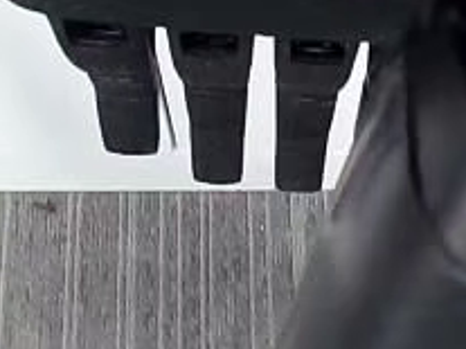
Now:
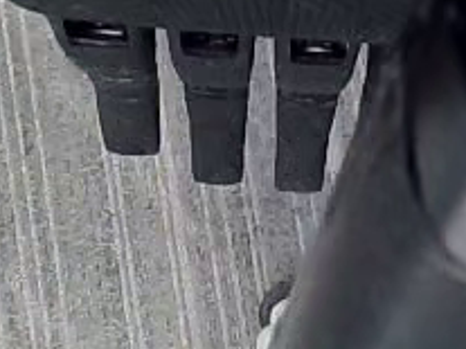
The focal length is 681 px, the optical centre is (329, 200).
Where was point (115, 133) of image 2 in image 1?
on the gripper
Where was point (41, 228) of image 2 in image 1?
out of view
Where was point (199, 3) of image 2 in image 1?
on the gripper
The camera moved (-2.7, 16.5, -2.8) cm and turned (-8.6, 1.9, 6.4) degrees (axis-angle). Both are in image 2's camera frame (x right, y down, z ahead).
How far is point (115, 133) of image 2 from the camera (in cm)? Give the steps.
Same point in image 1: it moves with the camera, so can't triangulate
Estimated depth ≈ 15.0 cm
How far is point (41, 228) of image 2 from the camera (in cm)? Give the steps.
Same point in image 1: out of view, so can't triangulate
Estimated depth ≈ 62.7 cm
